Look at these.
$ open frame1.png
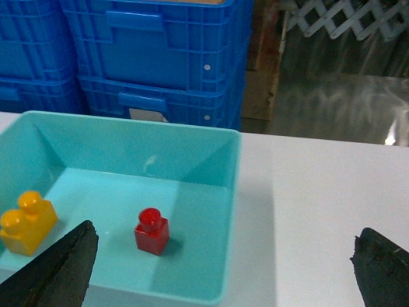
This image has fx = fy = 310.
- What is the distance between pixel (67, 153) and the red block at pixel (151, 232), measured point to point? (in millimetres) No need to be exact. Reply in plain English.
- I get 211 mm.
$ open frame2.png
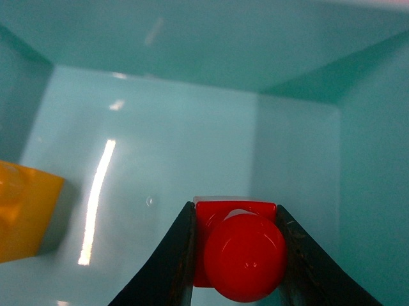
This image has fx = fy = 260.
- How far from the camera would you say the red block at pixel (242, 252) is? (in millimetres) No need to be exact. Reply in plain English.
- Around 73 mm.
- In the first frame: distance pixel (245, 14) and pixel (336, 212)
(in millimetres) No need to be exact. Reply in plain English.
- Roughly 470 mm.
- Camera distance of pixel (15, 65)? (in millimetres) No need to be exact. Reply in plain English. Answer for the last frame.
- Close to 213 mm.
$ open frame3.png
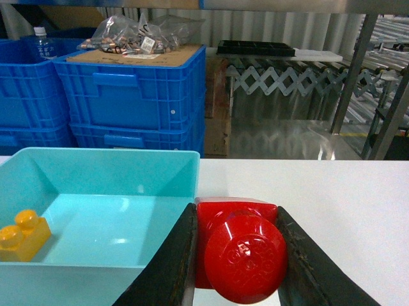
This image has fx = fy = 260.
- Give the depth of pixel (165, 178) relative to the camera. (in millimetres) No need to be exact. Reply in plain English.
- 473 mm from the camera.
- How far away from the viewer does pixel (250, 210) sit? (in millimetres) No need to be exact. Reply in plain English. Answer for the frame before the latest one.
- 88 mm.
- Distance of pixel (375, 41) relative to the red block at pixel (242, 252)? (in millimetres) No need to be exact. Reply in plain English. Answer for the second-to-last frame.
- Looks like 153 mm.
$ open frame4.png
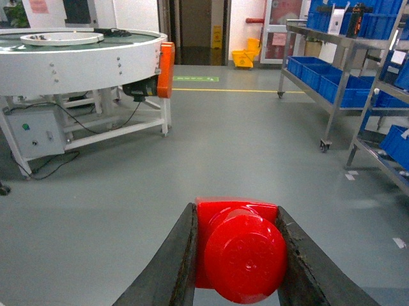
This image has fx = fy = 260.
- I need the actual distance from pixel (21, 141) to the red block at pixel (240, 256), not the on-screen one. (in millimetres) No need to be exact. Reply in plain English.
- I get 2005 mm.
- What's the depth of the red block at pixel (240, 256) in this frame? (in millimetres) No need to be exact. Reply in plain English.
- Around 74 mm.
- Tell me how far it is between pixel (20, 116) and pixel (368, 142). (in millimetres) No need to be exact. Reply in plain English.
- About 2373 mm.
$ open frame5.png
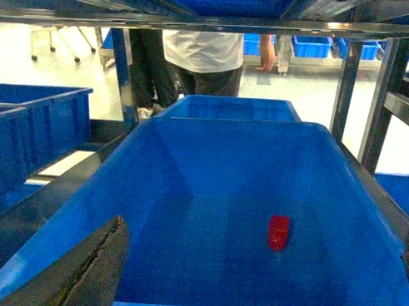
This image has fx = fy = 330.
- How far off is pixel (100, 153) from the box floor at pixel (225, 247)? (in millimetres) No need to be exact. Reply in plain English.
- 471 mm or so.
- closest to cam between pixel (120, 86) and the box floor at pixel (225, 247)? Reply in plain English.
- The box floor at pixel (225, 247), I think.
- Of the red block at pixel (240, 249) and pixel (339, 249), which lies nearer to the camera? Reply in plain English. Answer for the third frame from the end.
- Closer: the red block at pixel (240, 249)
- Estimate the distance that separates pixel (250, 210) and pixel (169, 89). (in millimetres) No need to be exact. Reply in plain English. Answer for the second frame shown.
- Looks like 178 mm.
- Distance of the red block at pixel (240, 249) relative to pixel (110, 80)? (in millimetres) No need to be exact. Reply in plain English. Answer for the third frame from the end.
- Roughly 592 mm.
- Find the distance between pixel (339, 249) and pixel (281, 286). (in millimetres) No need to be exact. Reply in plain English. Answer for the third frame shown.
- Straight line: 398 mm.
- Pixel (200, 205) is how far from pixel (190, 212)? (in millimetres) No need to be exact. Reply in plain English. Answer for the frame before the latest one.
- approx 9 mm
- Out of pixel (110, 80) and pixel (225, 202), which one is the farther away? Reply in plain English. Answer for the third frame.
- Probably pixel (110, 80).
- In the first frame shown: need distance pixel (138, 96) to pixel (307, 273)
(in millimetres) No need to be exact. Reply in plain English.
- Just about 447 mm.
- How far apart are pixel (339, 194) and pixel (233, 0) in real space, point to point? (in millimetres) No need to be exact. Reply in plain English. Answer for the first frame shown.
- Straight line: 363 mm.
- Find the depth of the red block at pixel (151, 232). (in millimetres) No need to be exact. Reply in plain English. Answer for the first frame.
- Somewhere near 354 mm.
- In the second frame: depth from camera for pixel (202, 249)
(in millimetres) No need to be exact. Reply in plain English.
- I'd say 87 mm.
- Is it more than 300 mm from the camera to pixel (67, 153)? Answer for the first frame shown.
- Yes
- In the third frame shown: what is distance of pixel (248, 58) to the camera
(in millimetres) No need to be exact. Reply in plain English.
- Its depth is about 1491 mm.
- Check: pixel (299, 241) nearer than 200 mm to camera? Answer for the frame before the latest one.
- Yes
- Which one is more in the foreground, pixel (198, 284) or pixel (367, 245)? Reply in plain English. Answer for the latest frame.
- Pretty sure it's pixel (367, 245).
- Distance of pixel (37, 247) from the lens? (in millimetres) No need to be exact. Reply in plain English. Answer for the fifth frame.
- Approximately 284 mm.
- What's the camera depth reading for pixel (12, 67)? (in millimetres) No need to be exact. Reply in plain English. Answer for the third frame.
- It's 562 mm away.
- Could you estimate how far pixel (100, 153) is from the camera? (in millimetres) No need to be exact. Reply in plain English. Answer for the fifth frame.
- It's roughly 875 mm from the lens.
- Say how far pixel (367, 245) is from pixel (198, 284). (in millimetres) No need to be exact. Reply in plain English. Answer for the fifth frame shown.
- I get 243 mm.
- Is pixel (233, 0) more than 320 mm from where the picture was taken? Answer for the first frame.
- Yes
